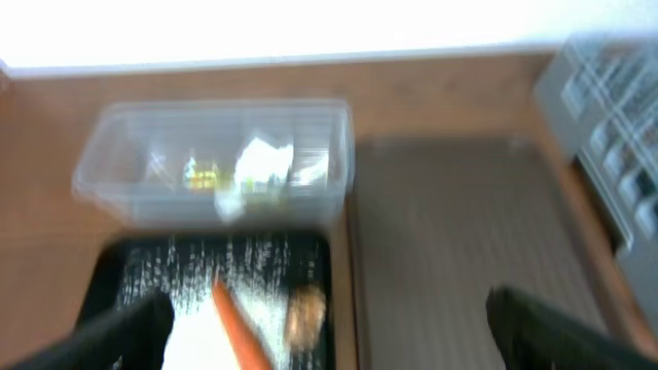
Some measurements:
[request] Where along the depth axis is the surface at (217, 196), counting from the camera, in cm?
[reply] Around 38.0 centimetres.
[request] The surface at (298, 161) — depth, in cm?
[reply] Around 49.9 centimetres.
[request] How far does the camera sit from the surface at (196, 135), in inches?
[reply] Around 18.7 inches.
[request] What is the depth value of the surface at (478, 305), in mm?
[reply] Around 391 millimetres.
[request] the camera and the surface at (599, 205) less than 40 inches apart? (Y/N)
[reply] Y.
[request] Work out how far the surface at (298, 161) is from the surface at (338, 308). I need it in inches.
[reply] Around 8.6 inches.
